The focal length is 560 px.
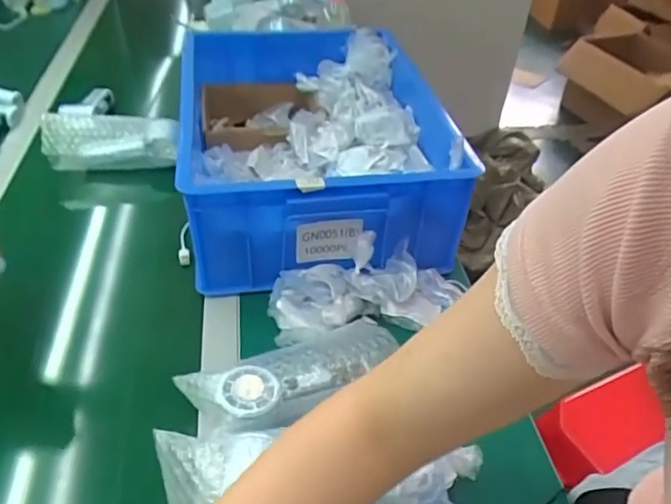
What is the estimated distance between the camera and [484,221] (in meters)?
1.88

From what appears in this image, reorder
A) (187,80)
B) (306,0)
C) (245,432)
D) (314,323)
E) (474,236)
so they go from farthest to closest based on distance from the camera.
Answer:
(474,236) > (306,0) > (187,80) > (314,323) > (245,432)

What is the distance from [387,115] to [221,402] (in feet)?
1.51

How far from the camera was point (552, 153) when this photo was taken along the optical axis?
2508 mm

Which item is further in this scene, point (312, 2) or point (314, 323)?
point (312, 2)

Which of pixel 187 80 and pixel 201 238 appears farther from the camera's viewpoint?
pixel 187 80

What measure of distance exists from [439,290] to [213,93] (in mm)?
479

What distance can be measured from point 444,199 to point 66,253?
2.541 feet

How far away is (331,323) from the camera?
0.63m

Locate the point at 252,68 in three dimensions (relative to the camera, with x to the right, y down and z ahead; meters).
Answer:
(-0.136, -0.300, 0.920)

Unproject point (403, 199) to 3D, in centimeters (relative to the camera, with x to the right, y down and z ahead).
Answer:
(7.6, -5.9, 62.9)

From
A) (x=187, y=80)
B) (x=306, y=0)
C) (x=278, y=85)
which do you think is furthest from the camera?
(x=306, y=0)

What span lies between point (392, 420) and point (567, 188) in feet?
0.50

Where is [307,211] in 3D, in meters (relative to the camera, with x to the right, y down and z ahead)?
(-0.030, -0.044, 0.614)

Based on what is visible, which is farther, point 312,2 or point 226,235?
point 312,2

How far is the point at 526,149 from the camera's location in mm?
2305

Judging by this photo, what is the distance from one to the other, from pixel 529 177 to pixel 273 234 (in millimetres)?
1789

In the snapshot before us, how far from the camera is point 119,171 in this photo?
86.9cm

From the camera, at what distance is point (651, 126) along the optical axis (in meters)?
0.23

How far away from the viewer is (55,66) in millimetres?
1013

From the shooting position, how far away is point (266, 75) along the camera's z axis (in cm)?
94.2

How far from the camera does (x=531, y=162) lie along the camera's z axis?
7.244 feet

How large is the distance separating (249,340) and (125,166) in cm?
36.0
